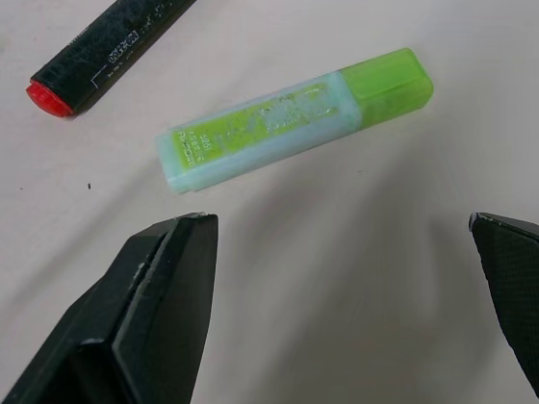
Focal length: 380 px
(1) Where in the image can you see a highlighter?
Solution: [294, 119]
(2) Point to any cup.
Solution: No cup in this image
